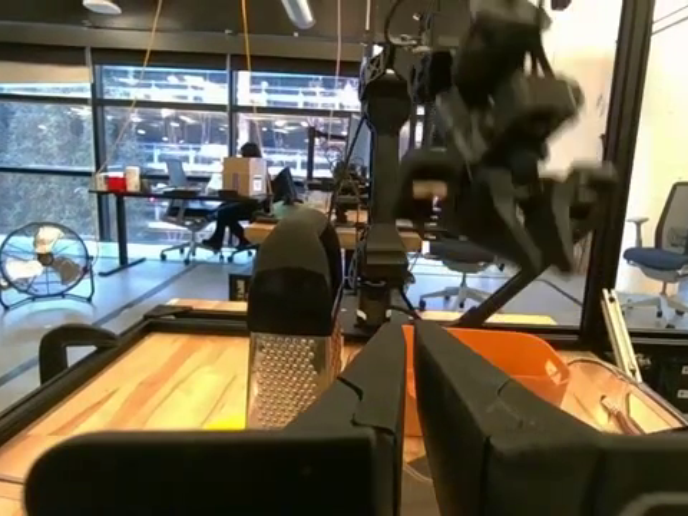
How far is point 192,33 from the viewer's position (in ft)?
14.665

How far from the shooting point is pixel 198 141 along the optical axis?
4.666m

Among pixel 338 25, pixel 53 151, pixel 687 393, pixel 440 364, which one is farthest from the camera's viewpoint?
pixel 53 151

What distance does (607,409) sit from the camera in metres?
0.548

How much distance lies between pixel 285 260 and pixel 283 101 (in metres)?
4.554

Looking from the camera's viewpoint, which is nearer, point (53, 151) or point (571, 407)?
point (571, 407)

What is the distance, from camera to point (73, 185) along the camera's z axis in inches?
186.77

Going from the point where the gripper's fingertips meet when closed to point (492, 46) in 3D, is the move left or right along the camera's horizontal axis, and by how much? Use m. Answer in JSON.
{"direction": "right", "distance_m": 0.099}

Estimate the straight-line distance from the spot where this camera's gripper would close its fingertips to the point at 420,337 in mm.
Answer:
14

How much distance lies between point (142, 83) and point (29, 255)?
6.645 ft

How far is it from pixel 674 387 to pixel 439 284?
2.964 meters

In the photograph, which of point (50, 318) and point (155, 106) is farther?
point (155, 106)

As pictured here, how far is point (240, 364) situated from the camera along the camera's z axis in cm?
65.4

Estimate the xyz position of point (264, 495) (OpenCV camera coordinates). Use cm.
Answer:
(-0.6, 1.8, 3.6)

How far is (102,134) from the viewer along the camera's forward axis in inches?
185.41

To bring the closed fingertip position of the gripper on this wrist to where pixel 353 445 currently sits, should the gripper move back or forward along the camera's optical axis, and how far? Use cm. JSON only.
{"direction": "back", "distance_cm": 7.3}

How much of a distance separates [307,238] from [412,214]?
4.17 inches

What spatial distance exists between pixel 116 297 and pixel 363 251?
132.44 inches

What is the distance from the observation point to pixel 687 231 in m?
3.401

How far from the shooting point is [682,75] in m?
3.626

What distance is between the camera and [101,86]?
4.636 meters

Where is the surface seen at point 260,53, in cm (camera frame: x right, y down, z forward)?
(-79.1, -194.6, 447.5)

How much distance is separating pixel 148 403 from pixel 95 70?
197.58 inches

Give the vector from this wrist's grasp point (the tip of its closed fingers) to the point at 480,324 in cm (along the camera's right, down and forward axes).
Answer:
(21.6, 9.3, 66.3)

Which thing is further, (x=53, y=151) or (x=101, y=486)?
(x=53, y=151)

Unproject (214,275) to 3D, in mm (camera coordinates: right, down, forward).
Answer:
(-1159, 162, 4245)

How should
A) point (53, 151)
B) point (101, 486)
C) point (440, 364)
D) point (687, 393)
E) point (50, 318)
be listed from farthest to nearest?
point (53, 151)
point (50, 318)
point (687, 393)
point (440, 364)
point (101, 486)
